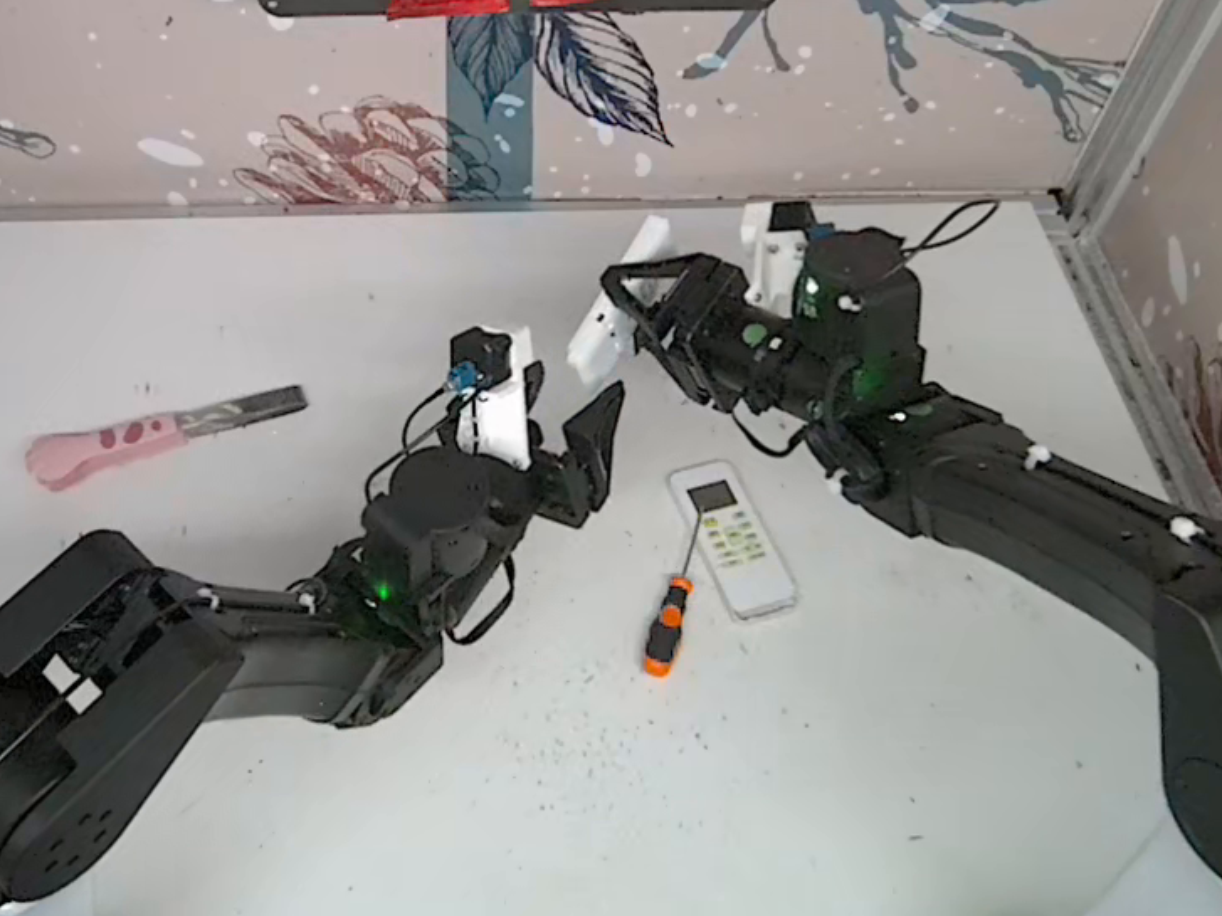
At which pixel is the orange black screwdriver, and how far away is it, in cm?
(661, 646), 91.5 cm
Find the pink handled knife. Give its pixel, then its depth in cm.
(81, 452), 102.3 cm
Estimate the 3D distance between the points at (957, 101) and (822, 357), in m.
0.590
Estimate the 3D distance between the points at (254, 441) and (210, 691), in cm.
56.8
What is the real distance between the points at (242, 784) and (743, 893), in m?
0.353
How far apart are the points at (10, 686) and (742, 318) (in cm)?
50.0
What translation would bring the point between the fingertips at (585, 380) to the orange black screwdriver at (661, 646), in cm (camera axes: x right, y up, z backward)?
6.3, -20.2, -5.7
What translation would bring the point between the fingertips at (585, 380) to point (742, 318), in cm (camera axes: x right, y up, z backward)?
9.6, 4.4, 5.7
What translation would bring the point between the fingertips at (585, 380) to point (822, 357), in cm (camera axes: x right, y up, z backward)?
12.7, 2.1, 12.6
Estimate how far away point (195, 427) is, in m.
1.049
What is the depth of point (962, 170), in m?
1.249
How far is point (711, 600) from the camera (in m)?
0.957
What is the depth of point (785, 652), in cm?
93.2
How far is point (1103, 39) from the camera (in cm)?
113.0
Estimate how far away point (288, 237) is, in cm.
127.0
